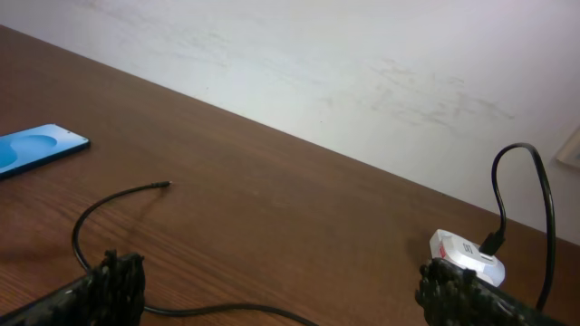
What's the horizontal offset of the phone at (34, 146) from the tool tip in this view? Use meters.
0.323 m left
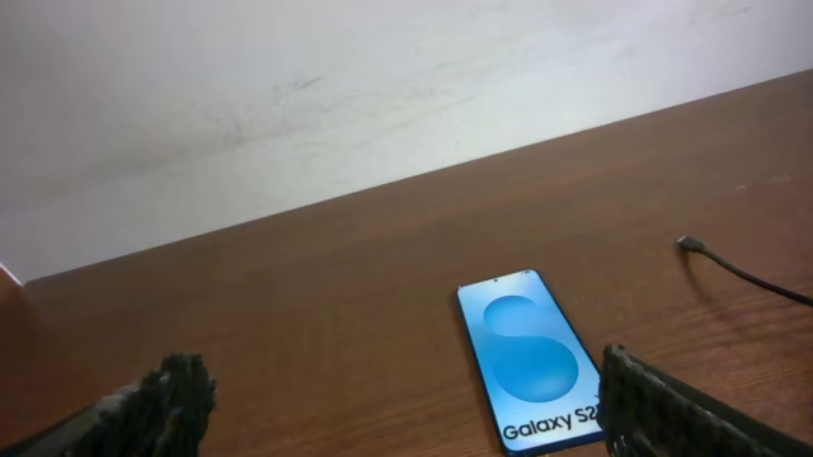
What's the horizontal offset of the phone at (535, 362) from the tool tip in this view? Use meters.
0.089 m right
